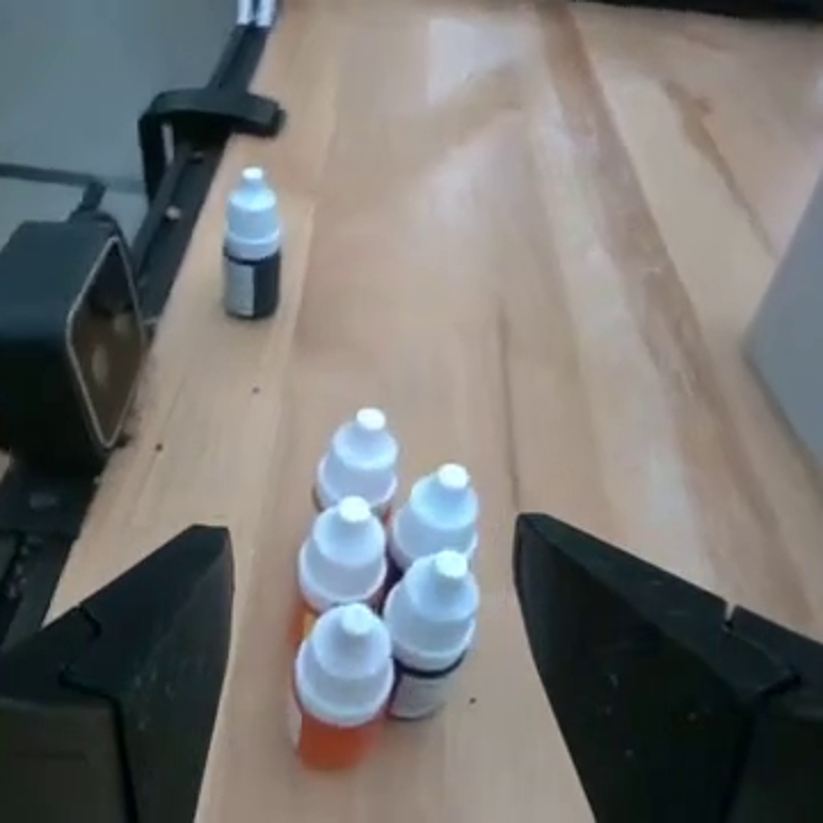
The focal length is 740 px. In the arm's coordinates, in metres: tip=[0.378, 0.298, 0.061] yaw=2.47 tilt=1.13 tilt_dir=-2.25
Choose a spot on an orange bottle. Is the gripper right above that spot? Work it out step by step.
Orange bottle: pixel (344, 659)
Going straight down, the gripper lands at: (365, 620)
Error right in the picture ≈ -0.003 m
Error up in the picture ≈ -0.004 m
Picture right, in the arm's axes = (cos(yaw), sin(yaw)) = (cos(2.47), sin(2.47)) = (-0.783, 0.622)
Picture up, in the arm's axes = (-sin(yaw), cos(yaw)) = (-0.622, -0.783)
Move = error right * picture right + error up * picture up = -0.003 * (-0.783, 0.622) + (-0.004) * (-0.622, -0.783) = (0.005, 0.001) m
New position = tip + move = (0.378, 0.298) + (0.005, 0.001) = (0.383, 0.299) m
Length of the move = sqrt(0.005^2 + 0.001^2) = 0.005 m
Lined up (within 0.02 m)? 0.005 < 0.02, so yes
